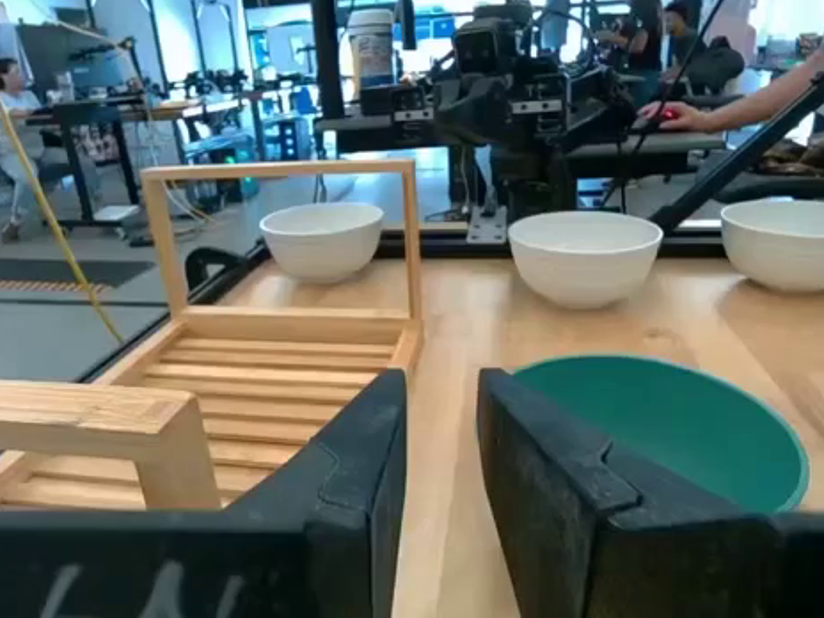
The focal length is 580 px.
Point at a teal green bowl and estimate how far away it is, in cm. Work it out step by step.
Location: (684, 419)
Opposite edges: (567, 357), (806, 483)
Apparent span = sqrt((806 - 567)**2 + (483 - 357)**2) = 270 px
True span ~ 13.5 cm
Distance from the camera = focal length * true span / apparent span = 580 * 13.5 / 270 = 29.0 cm
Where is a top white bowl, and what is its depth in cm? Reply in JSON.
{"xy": [803, 244], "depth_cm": 54.3}
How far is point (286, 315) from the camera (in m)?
0.54
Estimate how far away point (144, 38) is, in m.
3.94
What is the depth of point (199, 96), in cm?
384.4
